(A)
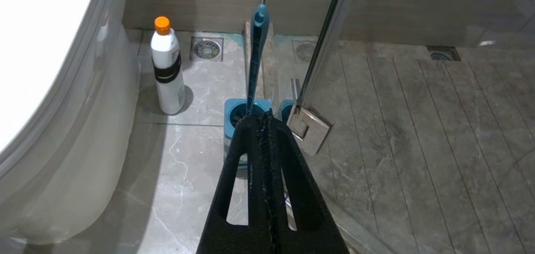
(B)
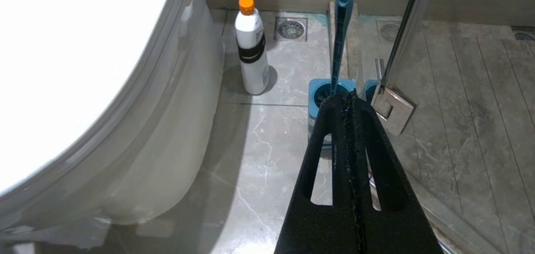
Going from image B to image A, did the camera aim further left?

No

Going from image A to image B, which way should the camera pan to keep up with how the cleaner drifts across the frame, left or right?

Right

